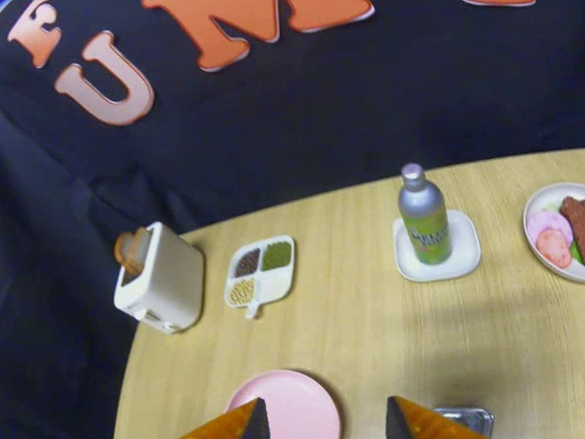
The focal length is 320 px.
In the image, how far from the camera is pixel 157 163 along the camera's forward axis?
2.713 ft

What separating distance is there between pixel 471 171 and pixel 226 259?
0.587m

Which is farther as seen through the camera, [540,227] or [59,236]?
[59,236]

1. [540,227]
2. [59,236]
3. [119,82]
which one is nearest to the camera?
[540,227]

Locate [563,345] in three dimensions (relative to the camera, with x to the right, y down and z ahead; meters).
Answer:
(0.362, 0.174, 0.282)

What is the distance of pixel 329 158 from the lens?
71.6cm

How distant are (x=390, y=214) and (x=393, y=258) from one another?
0.120 metres

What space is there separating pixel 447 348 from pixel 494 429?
15.2 centimetres

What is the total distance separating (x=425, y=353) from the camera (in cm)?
38.1

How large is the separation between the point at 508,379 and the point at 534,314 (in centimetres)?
11.3

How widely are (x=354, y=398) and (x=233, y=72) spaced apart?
0.674 m

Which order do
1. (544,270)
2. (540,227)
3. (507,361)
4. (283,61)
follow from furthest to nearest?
(283,61), (540,227), (544,270), (507,361)

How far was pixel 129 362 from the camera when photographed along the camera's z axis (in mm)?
656

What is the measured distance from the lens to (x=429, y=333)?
1.310ft

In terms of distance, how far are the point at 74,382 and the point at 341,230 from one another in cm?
97.8

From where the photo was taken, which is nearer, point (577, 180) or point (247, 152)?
point (577, 180)

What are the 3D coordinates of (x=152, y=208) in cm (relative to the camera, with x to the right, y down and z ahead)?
(-47.2, -5.8, 102.1)

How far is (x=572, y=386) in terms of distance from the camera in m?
0.235

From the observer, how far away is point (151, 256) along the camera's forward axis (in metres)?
0.588

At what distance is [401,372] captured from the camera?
0.378 metres

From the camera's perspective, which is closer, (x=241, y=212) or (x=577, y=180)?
(x=577, y=180)

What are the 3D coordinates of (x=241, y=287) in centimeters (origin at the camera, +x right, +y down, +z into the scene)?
(-10.4, 15.3, 62.9)

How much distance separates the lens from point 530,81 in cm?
42.0
